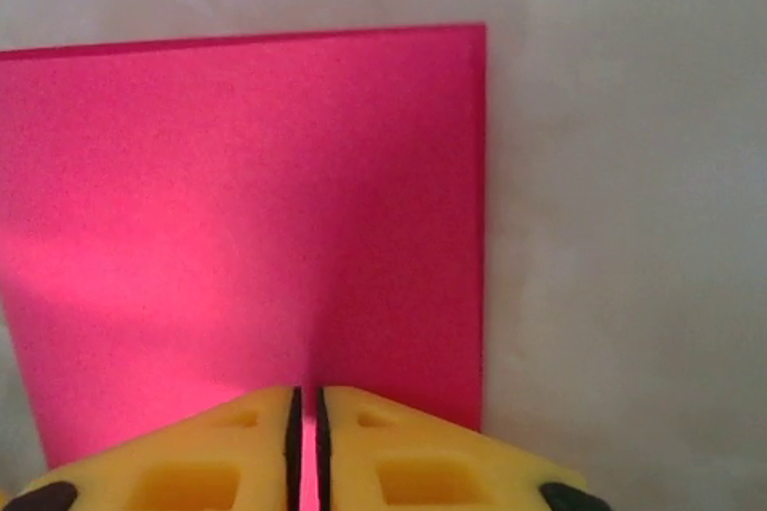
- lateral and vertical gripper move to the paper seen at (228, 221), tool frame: left 1.2 cm; up 2.5 cm
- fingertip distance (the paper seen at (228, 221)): 3.1 cm
